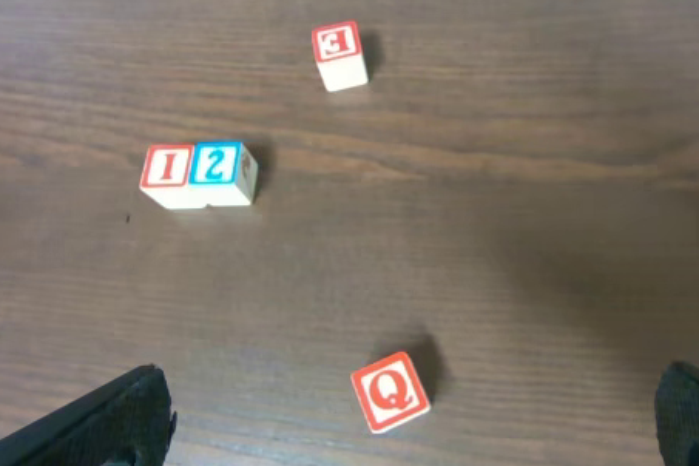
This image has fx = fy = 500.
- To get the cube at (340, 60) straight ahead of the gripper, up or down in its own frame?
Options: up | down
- up
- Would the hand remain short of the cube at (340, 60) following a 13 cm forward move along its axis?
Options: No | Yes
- Yes
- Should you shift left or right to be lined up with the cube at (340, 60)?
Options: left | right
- left
